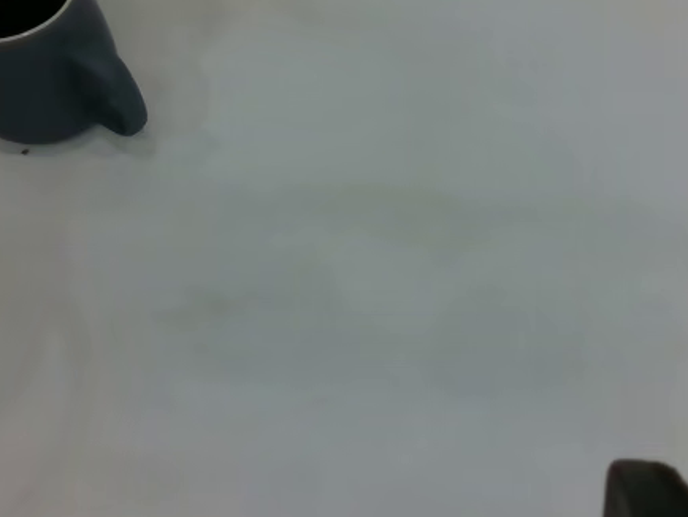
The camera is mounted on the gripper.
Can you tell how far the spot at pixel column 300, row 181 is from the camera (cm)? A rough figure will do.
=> 57 cm
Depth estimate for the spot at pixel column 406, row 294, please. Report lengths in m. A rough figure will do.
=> 0.53 m
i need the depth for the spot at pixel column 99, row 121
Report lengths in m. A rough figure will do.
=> 0.58 m
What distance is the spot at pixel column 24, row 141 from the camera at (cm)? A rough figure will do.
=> 58 cm
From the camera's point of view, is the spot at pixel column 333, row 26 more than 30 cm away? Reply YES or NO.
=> YES
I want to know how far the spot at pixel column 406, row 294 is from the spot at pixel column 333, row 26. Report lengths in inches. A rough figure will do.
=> 8 in
